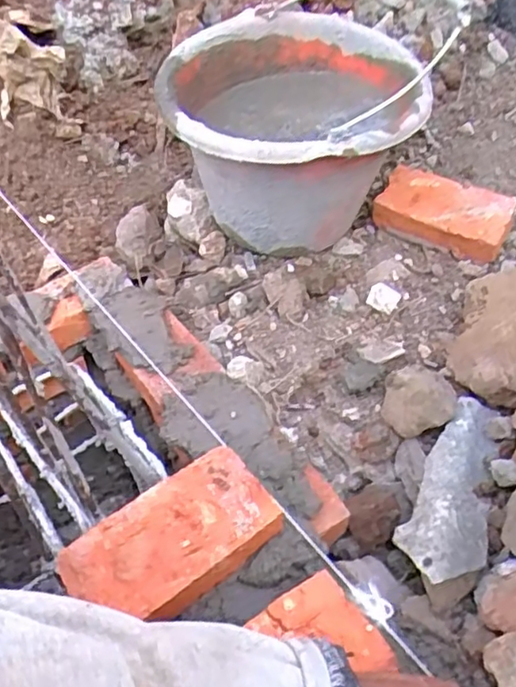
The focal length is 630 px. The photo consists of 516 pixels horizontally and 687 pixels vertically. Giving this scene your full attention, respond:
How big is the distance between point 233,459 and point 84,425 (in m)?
0.362

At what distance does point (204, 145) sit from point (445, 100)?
435 millimetres

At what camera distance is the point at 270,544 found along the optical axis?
1.587 ft

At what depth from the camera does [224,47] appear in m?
0.744

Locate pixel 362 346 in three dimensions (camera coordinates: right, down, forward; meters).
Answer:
(0.115, 0.003, 0.691)

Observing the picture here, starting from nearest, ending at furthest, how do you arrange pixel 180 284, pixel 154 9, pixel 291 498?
pixel 291 498
pixel 180 284
pixel 154 9

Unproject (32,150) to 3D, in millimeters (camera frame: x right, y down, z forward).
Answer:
(-323, -278, 889)

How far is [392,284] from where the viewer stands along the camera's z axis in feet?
2.428

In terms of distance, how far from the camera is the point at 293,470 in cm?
57.0

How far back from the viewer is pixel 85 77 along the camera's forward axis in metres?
0.963

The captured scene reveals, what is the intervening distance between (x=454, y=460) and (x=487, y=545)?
0.075 m

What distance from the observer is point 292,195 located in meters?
0.669

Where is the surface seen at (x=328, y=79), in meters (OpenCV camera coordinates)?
(0.088, -0.330, 0.774)

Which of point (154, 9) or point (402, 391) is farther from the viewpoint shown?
point (154, 9)

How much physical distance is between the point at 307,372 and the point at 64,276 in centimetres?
31.8

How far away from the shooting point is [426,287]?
2.376 feet

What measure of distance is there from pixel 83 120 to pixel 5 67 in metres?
0.123

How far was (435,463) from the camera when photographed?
576 mm

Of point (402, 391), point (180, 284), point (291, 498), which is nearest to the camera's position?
point (291, 498)

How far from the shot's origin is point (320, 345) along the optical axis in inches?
27.54

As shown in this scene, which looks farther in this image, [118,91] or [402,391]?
[118,91]

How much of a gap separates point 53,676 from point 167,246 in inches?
24.54
